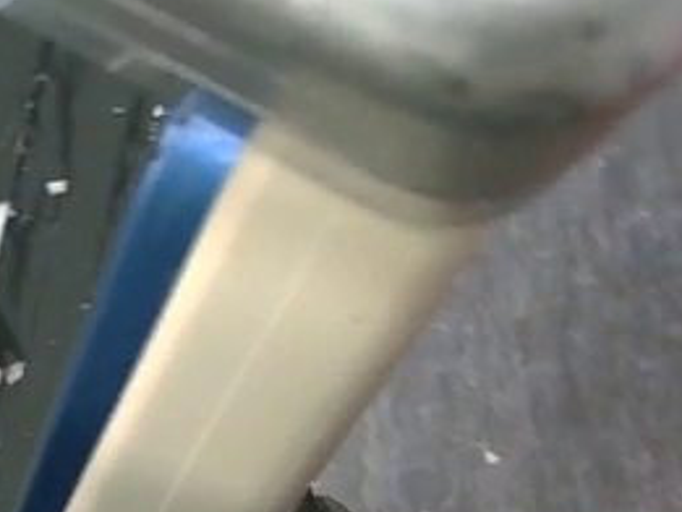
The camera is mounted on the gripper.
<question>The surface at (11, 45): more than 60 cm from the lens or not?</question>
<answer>No</answer>
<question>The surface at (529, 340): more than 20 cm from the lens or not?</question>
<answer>Yes</answer>
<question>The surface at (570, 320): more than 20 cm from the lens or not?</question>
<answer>Yes</answer>
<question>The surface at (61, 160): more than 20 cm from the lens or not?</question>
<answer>Yes</answer>
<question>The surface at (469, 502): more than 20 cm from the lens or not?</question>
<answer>Yes</answer>
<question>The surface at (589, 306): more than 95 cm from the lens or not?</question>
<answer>No</answer>
